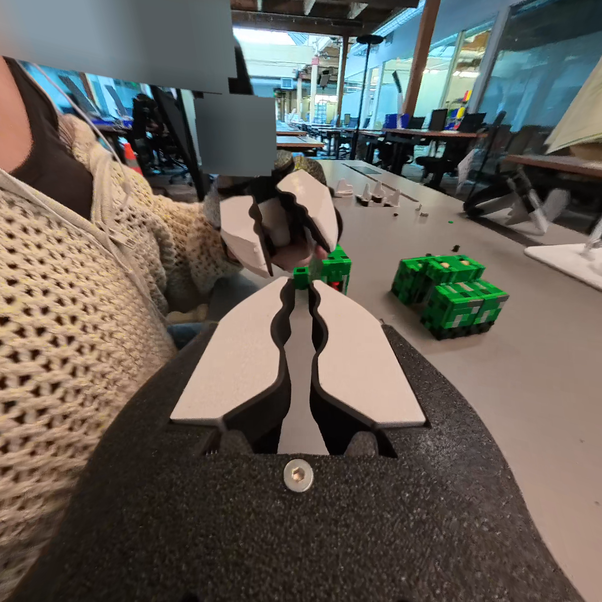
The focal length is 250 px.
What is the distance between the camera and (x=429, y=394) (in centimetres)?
6.9

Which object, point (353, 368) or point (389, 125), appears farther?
point (389, 125)

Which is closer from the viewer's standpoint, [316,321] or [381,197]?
[316,321]

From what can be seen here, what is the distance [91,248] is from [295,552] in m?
0.228

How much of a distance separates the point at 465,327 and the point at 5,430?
0.341 m

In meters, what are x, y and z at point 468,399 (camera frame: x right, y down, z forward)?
(0.141, 0.083, 0.212)

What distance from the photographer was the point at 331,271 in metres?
0.286

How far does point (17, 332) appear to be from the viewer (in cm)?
12.3

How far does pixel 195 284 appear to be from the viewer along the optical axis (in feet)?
1.117

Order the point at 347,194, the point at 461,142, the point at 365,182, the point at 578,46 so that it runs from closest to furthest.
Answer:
1. the point at 347,194
2. the point at 365,182
3. the point at 461,142
4. the point at 578,46

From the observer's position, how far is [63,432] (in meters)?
0.134

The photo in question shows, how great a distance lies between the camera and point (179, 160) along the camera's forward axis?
4.343 m

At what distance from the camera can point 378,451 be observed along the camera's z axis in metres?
0.060

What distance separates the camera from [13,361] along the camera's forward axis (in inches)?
4.67

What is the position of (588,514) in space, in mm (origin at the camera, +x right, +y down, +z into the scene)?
(171, 127, 150)

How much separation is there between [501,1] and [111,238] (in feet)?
22.537

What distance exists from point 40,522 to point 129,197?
10.21 inches

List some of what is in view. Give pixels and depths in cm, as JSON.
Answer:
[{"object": "grey table", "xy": [521, 374], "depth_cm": 23.4}, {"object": "large green block build", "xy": [446, 293], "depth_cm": 25.5}, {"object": "small green brick", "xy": [300, 277], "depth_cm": 13.6}]
